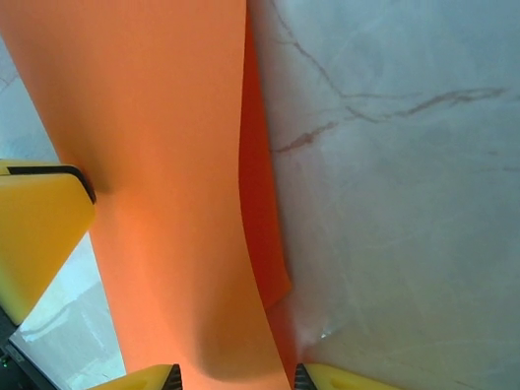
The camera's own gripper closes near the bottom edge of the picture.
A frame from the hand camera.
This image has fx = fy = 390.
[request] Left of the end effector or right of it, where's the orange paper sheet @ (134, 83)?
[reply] left
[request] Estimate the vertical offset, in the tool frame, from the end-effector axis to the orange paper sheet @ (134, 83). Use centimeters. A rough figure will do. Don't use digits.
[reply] up seven centimetres
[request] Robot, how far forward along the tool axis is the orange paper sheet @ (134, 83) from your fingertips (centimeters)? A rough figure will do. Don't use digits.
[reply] three centimetres
